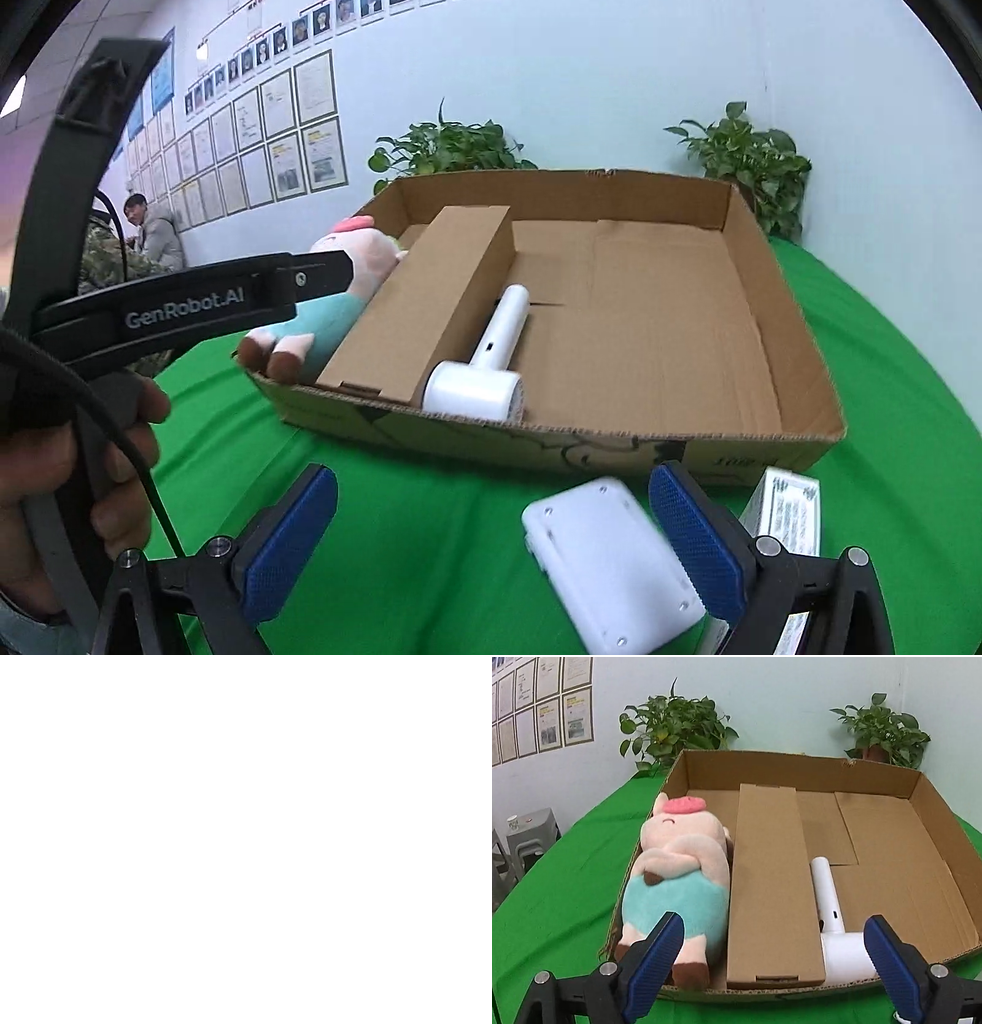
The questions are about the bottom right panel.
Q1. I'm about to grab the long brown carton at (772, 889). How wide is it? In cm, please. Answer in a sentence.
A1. The real-world width of the long brown carton at (772, 889) is close to 7.6 centimeters.

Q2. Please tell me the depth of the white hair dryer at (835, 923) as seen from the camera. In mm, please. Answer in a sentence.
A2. In camera coordinates, the white hair dryer at (835, 923) has a depth of 242 millimeters.

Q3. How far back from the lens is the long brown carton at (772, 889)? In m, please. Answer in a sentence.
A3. The depth of the long brown carton at (772, 889) is 0.234 meters.

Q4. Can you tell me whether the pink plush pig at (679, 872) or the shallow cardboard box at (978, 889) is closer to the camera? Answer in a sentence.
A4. Weighing the pink plush pig at (679, 872) against the shallow cardboard box at (978, 889) for camera distance, the nearer is the pink plush pig.

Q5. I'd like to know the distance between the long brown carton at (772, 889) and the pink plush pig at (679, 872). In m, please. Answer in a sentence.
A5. Between the long brown carton at (772, 889) and the pink plush pig at (679, 872), the distance is 0.084 meters.

